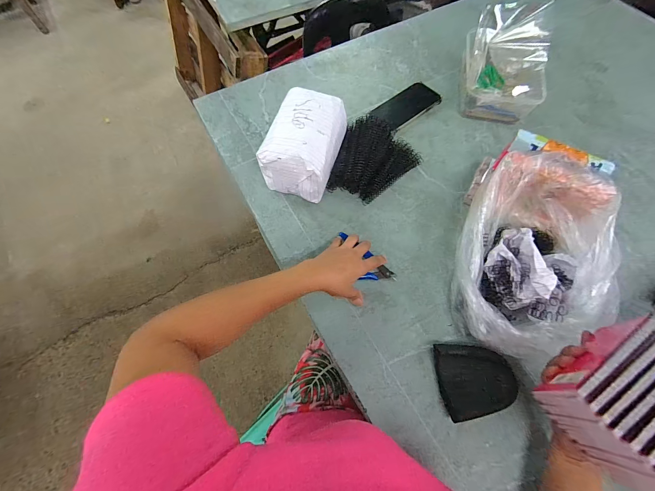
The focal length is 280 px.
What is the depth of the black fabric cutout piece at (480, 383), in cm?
40.2
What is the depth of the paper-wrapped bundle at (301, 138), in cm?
53.1
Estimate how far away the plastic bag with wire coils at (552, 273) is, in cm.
43.2
